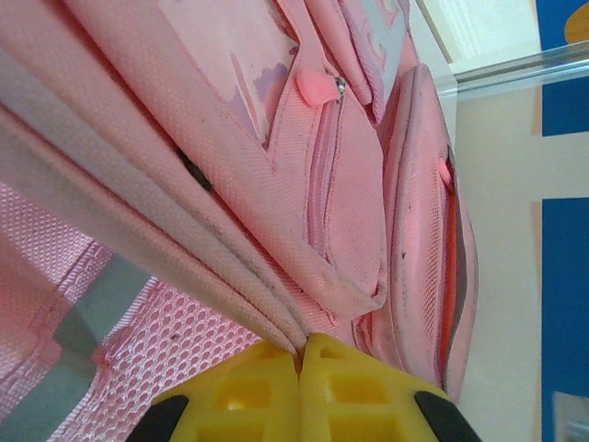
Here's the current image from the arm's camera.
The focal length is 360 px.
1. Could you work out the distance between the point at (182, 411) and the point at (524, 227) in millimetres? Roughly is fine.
678 millimeters
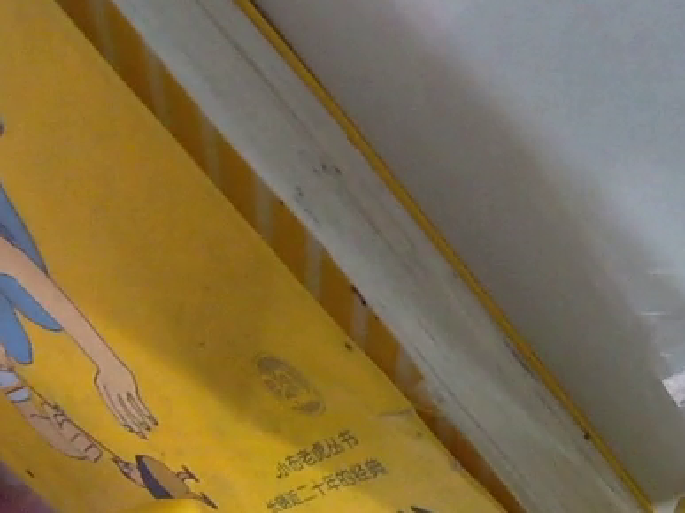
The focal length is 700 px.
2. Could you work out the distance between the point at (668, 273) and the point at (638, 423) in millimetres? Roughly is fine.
25 millimeters
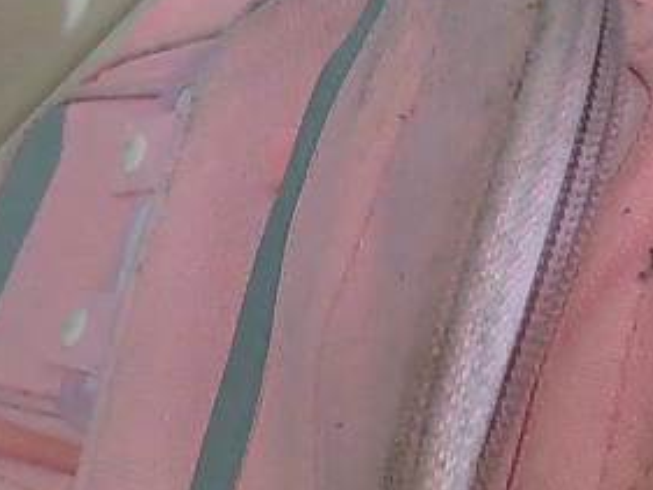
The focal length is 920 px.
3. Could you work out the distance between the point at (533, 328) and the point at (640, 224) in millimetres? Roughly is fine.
33 millimeters
